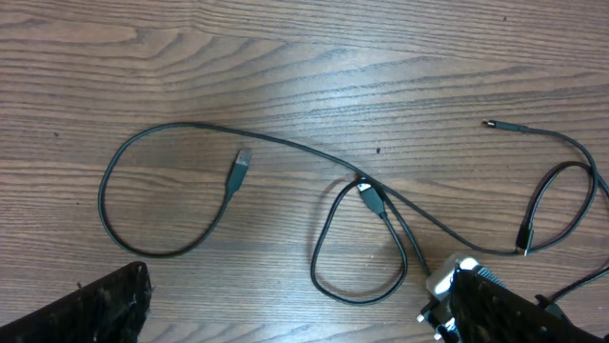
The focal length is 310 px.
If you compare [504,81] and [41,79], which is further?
[504,81]

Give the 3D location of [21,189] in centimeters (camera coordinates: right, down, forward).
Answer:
(-26.1, 1.6, 28.1)

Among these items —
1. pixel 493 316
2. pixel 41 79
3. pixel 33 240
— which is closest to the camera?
pixel 493 316

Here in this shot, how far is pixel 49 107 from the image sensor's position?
272mm

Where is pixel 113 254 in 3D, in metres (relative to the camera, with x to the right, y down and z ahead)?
(-0.187, 0.081, 0.299)

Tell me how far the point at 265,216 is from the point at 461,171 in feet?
0.674

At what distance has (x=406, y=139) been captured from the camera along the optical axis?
0.306m

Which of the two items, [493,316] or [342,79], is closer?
[493,316]

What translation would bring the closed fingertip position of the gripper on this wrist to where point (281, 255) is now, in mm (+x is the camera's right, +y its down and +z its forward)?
(-24, 51, 219)

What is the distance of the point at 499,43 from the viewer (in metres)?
0.299

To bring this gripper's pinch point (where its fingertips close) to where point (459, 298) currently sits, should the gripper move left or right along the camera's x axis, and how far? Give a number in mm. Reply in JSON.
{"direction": "right", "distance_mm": 47}

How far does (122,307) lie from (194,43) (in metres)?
0.250

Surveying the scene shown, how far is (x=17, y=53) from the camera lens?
263mm

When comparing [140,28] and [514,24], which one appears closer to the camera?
[140,28]

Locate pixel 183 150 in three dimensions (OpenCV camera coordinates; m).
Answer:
(-0.115, -0.020, 0.289)

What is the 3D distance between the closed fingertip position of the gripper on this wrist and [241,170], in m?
0.202

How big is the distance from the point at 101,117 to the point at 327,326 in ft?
1.003

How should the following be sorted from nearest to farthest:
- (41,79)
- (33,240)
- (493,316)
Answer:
1. (493,316)
2. (41,79)
3. (33,240)

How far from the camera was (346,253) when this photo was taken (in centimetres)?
32.1

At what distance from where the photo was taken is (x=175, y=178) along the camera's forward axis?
0.959ft

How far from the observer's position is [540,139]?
0.320 metres

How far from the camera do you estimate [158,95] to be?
0.914 ft

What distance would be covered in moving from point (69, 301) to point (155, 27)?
0.268m

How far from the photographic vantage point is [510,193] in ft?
1.071

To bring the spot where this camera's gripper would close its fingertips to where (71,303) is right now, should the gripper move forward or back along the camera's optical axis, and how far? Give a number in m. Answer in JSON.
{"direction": "back", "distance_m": 0.030}

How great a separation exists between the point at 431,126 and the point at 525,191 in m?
0.130

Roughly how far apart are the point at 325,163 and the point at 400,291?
0.163 meters
